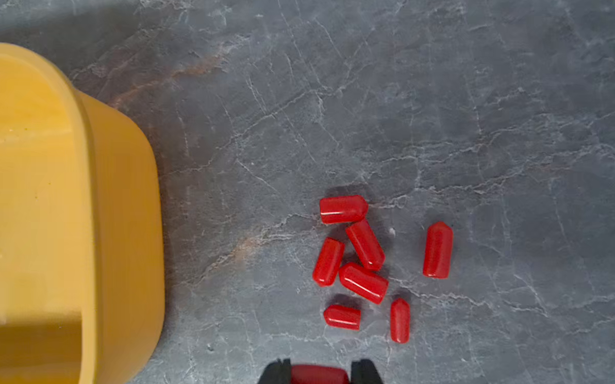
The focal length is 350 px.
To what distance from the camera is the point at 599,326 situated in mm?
153

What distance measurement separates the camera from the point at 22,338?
21.1 centimetres

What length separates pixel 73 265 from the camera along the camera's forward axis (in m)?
0.206

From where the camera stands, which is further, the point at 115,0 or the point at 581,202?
the point at 115,0

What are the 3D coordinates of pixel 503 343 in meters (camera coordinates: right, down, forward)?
(0.093, 0.067, 0.161)

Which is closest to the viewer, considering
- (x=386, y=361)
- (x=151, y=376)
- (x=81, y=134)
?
(x=81, y=134)

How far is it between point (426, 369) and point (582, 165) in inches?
4.62

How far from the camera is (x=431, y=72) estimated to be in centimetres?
17.5

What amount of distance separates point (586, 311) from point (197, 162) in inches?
8.14

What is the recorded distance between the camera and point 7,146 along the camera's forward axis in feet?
0.725

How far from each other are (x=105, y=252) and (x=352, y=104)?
130mm

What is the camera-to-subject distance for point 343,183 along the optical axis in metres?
0.181

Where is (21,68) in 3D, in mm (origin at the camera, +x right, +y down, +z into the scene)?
(-120, -49, 150)

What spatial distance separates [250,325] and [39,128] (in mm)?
167

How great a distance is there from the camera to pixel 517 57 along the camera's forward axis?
167 millimetres

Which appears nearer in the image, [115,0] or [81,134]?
[81,134]

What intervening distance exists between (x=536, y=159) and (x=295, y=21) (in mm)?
141

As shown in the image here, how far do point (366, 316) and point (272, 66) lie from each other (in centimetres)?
13.4

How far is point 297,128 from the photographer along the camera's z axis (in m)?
0.187

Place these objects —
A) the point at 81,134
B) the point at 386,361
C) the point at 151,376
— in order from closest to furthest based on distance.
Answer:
the point at 81,134, the point at 386,361, the point at 151,376

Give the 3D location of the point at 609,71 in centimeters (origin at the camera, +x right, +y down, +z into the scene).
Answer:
(14.3, -5.3, 15.8)

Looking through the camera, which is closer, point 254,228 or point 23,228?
point 254,228

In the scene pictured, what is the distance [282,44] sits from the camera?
192 mm
